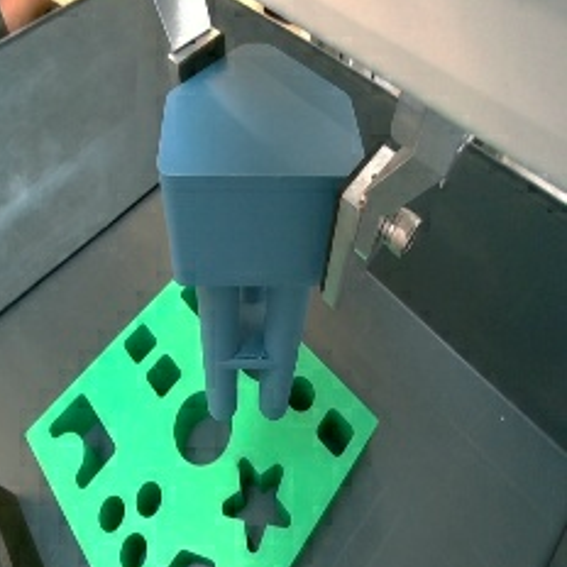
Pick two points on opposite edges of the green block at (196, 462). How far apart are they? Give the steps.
Real size ≈ 22.8 cm
Endpoints: (94, 364), (294, 557)
Size in the image = √((294 − 94)² + (557 − 364)²) = 278 px
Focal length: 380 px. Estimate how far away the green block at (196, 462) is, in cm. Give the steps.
Distance = focal length × real size / size in the image = 380 × 22.8 / 278 = 31.2 cm
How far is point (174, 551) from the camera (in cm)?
29.9
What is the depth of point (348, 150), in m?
0.119
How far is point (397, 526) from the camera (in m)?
0.340
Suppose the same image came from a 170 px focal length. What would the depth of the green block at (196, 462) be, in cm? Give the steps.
Distance = focal length × real size / size in the image = 170 × 22.8 / 278 = 13.9 cm
